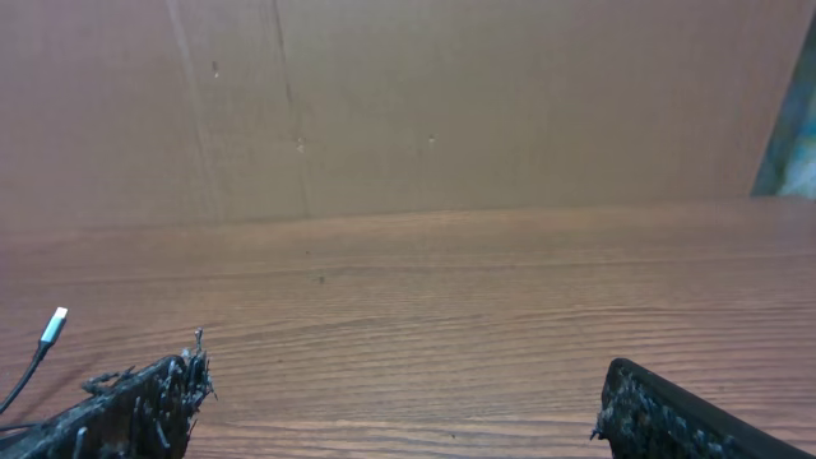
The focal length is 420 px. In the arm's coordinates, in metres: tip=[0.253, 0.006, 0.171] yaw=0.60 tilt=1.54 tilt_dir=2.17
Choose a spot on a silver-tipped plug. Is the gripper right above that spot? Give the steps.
Silver-tipped plug: pixel (52, 328)
Where the gripper would land: below the image
Error right in the image ~ -0.305 m
Error up in the image ~ 0.200 m
Image right, in the arm's axes = (cos(yaw), sin(yaw)) = (cos(0.60), sin(0.60)) = (0.825, 0.565)
Image up, in the arm's axes = (-sin(yaw), cos(yaw)) = (-0.565, 0.825)
Move = error right * image right + error up * image up = -0.305 * (0.825, 0.565) + 0.200 * (-0.565, 0.825) = (-0.365, -0.007) m
Target = tip + move = (0.253, 0.006) + (-0.365, -0.007) = (-0.112, -0.001) m
Length of the move = sqrt((-0.365)**2 + (-0.007)**2) = 0.365 m
Lined up (within 0.02 m)? 0.365 >= 0.02, so no
